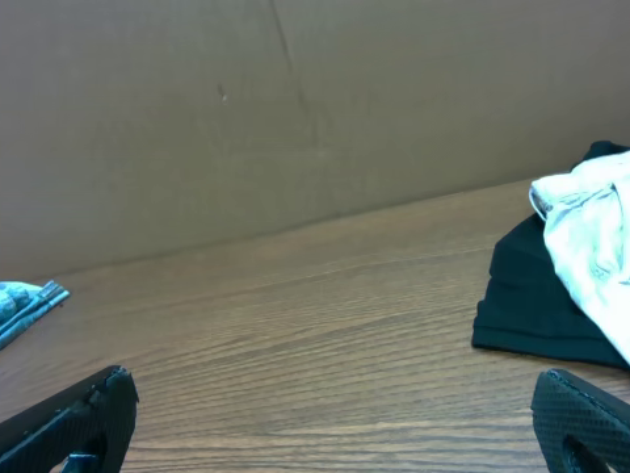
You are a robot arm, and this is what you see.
**Find the distance between the surface at (137, 304) and the camera.**
60.1 centimetres.

**Which one is farther, camera-wise: the surface at (607, 377) or the surface at (235, 84)?**
The surface at (235, 84).

**Estimate the camera's range to the surface at (339, 107).**
56.6 centimetres.

**How much further away from here is the surface at (183, 196) than the surface at (150, 360)?**
20.3 centimetres.

